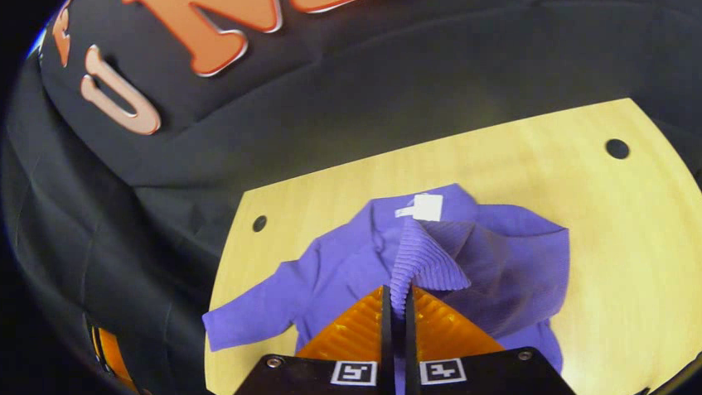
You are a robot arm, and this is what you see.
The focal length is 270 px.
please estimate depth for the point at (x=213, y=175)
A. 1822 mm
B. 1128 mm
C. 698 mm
C
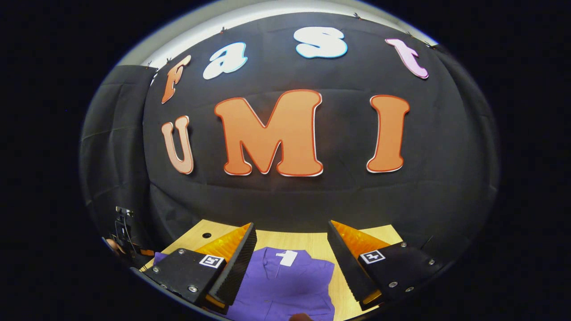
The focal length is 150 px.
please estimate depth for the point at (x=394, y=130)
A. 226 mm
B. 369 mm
B
